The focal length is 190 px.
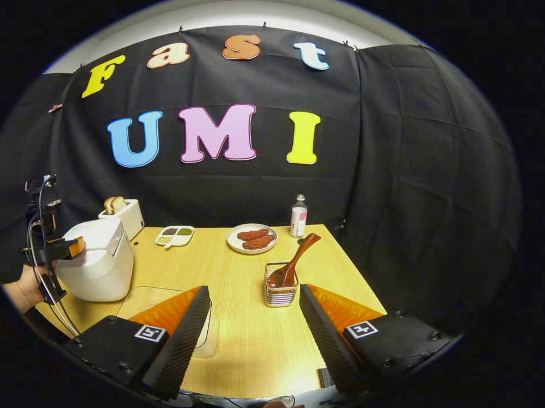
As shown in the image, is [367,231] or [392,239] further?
[367,231]

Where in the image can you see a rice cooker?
[95,263]

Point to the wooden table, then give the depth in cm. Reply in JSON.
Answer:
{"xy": [240, 317], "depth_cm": 34.4}

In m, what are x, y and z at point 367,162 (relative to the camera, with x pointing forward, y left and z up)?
(0.905, -0.541, 0.267)

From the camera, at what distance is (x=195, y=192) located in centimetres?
81.9

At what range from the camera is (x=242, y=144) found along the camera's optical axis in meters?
0.79

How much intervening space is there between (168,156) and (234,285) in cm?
69.8

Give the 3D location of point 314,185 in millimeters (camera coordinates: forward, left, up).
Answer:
(939, -222, 114)

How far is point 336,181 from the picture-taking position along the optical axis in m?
0.96

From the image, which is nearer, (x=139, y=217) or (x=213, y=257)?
(x=213, y=257)

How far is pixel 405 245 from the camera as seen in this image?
0.69 m

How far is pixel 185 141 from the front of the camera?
718 millimetres

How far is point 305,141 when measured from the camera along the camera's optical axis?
851 mm

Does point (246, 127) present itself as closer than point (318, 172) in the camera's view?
Yes

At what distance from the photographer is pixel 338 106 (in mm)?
825

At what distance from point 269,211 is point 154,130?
0.74 m

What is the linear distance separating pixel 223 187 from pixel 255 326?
689 mm

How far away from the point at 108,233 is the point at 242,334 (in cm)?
45.8

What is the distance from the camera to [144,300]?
0.33m

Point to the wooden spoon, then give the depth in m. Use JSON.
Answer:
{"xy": [288, 269], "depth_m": 0.395}
